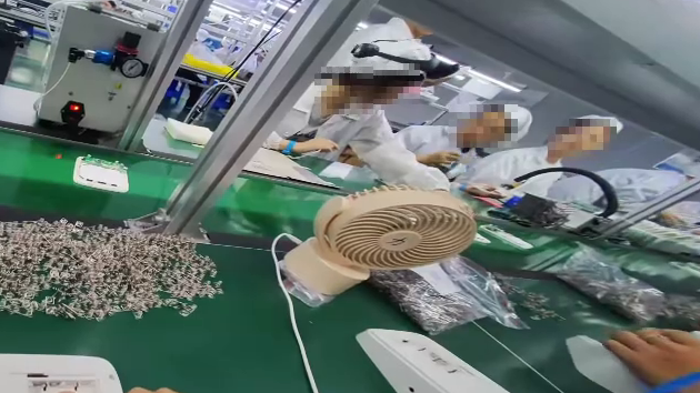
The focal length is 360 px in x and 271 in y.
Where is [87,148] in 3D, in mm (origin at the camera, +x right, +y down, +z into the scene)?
(-473, -142, 607)

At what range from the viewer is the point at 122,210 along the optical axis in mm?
726

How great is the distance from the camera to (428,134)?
2.202 metres

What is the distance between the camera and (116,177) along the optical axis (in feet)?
1.651

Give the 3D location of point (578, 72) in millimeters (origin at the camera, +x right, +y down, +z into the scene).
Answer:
(400, -338, 1131)

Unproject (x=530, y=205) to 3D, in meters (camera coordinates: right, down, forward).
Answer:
(0.640, 0.055, 2.133)

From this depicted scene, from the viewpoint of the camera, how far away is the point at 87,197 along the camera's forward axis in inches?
26.16

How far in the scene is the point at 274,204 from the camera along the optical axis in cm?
155.6

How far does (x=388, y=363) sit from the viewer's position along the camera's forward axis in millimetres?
435

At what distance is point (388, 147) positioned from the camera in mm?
1573

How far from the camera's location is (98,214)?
702 mm

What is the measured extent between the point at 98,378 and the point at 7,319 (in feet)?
1.097

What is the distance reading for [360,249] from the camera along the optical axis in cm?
49.4

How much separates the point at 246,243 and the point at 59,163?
1.496 feet
